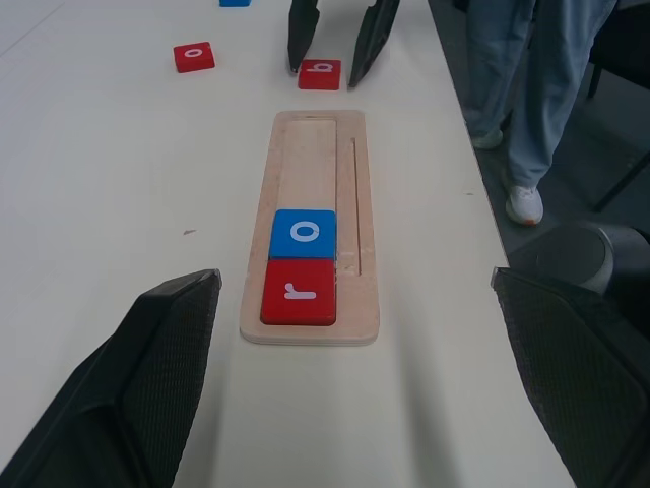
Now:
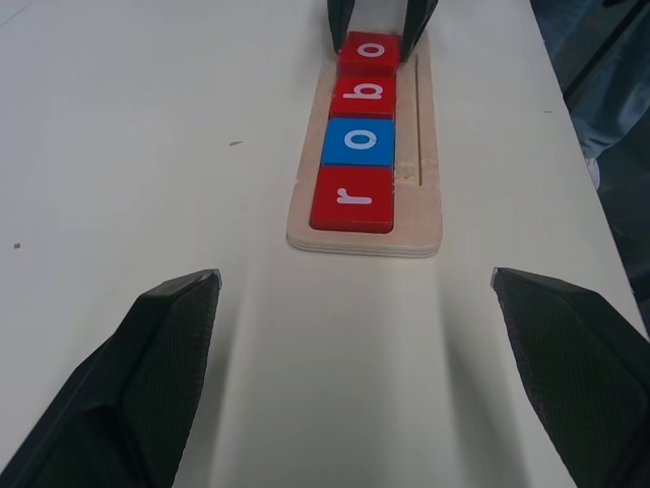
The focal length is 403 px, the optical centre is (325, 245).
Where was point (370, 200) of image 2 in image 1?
[314, 294]
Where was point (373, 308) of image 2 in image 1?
[320, 398]
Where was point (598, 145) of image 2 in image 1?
[535, 173]
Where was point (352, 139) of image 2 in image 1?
[298, 231]
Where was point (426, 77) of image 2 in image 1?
[363, 162]
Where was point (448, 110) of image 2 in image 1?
[383, 194]
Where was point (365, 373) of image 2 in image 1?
[314, 463]
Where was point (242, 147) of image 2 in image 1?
[195, 238]
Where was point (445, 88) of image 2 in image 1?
[380, 172]
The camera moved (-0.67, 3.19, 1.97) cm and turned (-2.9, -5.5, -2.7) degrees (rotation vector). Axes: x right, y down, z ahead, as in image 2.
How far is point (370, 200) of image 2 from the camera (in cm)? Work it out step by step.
Match in image 1: (314, 294)
Lens distortion: small
Without the rotation = (314, 294) rotated by (2.9, 5.5, 2.7) degrees = (351, 274)
Shift in y = 274 - 200 = 74 px
Pixels from centre = 274 - 245 = 29 px
Depth = (focal length * move down - pixels from centre * move ahead) / shift = (403 * 3.19 - 29 * 1.97) / 74 = (1285.57 - 57.13) / 74 = 1228.44 / 74 = 16.6 cm
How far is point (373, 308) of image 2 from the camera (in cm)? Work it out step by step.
Match in image 1: (320, 398)
Lens distortion: small
Without the rotation = (320, 398) rotated by (2.9, 5.5, 2.7) degrees = (352, 376)
Shift in y = 376 - 308 = 68 px
Pixels from centre = 376 - 245 = 131 px
Depth = (focal length * move down - pixels from centre * move ahead) / shift = (403 * 3.19 - 131 * 1.97) / 68 = (1285.57 - 258.07) / 68 = 1027.5 / 68 = 15.1 cm
